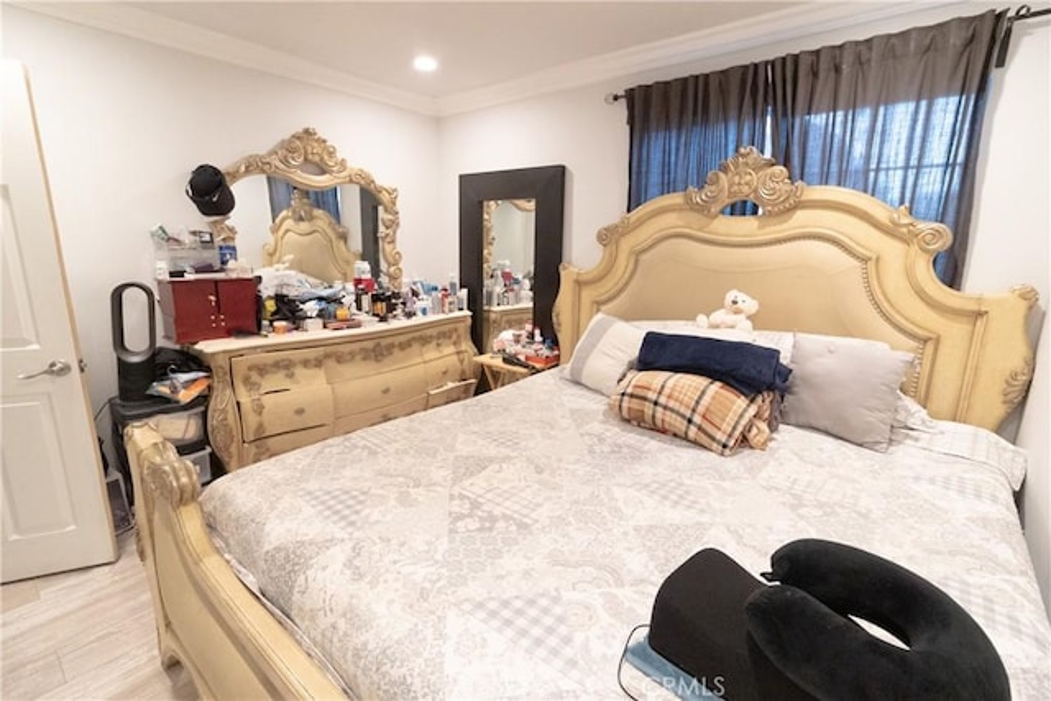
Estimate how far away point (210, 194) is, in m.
2.499
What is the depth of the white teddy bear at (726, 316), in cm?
217.4
